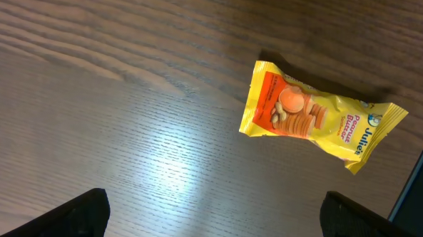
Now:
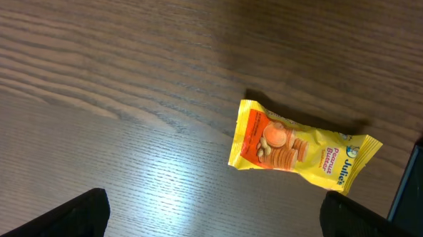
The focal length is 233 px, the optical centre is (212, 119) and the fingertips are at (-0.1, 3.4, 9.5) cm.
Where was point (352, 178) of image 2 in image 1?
[371, 148]
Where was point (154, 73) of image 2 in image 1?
[162, 31]
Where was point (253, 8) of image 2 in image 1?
out of view
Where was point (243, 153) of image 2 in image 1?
[256, 119]
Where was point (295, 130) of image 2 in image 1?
[313, 94]
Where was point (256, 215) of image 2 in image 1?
[265, 184]
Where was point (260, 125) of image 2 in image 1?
[276, 89]
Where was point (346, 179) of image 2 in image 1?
[364, 149]
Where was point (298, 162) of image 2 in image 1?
[315, 129]
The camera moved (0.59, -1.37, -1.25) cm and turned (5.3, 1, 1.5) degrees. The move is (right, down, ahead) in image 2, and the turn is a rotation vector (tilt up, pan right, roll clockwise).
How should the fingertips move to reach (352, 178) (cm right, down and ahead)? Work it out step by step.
Match in image 1: (371, 148)
Lens distortion: small
With the camera's turn undone = (371, 148) rotated by (-5.3, -1, -1.5) degrees = (368, 166)
Parallax in x = 368 - 352 = 16 px
Pixels from centre = 368 - 212 = 156 px
Depth = (focal length * move right - pixels from centre * move ahead) / parallax = (233 * 0.59 - 156 * (-1.25)) / 16 = (137.47 - (-195)) / 16 = 332.47 / 16 = 20.8 cm
Right of the camera: about 12.7 cm
Down from the camera: about 5.3 cm
From the fingertips = (right, down, depth) - fingertips = (12.7, 5.3, 20.8) - (-0.1, 3.4, 9.5) = (12.8, 1.9, 11.3) cm
Is that point where the fingertips would close? no
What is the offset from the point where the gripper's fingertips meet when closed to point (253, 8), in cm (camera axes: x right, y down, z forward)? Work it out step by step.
Match in image 1: out of view, so can't triangulate
Depth by eye: about 20.8 cm
Right of the camera = (x - centre x) * depth / focal length = (253 - 212) * 20.8 / 233 = 3.7 cm
Down from the camera = (y - centre y) * depth / focal length = (8 - 119) * 20.8 / 233 = -9.9 cm
From the fingertips = (right, down, depth) - fingertips = (3.7, -9.9, 20.8) - (-0.1, 3.4, 9.5) = (3.8, -13.3, 11.3) cm
Is that point where the fingertips would close? no
